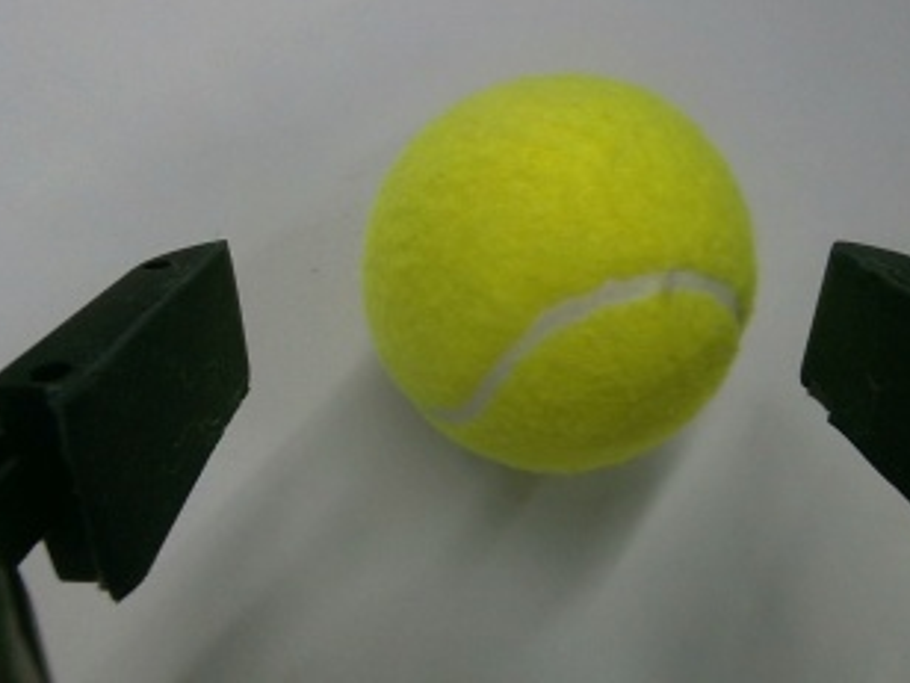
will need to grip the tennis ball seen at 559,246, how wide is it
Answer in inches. approximately 2.3 inches
